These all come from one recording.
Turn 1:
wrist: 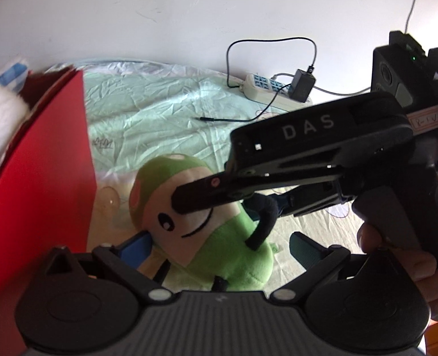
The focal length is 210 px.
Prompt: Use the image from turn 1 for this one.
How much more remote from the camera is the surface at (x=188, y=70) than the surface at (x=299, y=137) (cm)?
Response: 36.3 centimetres

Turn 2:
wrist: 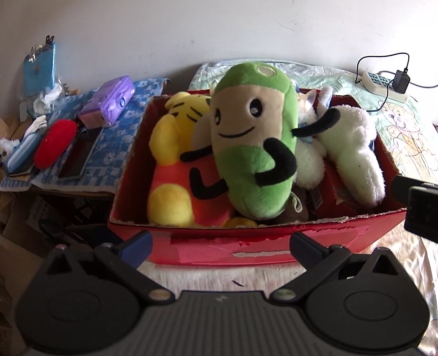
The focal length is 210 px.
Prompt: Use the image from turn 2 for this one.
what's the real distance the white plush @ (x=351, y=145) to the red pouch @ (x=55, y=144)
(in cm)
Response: 57.7 centimetres

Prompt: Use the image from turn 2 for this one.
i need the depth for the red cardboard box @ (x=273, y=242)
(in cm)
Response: 16.7 centimetres

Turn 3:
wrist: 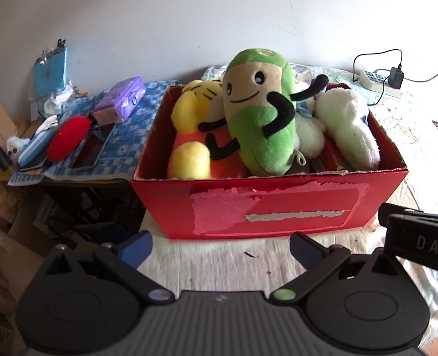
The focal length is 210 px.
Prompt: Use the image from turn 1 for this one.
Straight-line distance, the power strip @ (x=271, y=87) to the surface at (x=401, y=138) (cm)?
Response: 41.2 centimetres

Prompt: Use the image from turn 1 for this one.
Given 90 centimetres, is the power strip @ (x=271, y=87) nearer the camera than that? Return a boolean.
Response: true

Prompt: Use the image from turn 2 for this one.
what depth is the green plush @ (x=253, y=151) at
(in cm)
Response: 14.5 centimetres

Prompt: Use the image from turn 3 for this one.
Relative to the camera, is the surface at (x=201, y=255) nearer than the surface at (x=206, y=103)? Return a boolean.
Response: false

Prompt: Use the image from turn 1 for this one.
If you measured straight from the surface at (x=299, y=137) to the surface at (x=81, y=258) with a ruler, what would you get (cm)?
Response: 10.8 centimetres

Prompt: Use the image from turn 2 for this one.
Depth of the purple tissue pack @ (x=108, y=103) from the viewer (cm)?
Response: 44.4 centimetres

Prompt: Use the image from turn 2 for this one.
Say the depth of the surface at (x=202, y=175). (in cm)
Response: 18.3 centimetres

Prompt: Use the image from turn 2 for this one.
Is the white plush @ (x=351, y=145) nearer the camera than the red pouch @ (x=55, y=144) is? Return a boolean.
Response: true

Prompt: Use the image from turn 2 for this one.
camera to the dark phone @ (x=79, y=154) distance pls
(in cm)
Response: 41.7 centimetres

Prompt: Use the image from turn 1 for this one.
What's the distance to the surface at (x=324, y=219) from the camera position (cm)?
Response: 25.2 centimetres

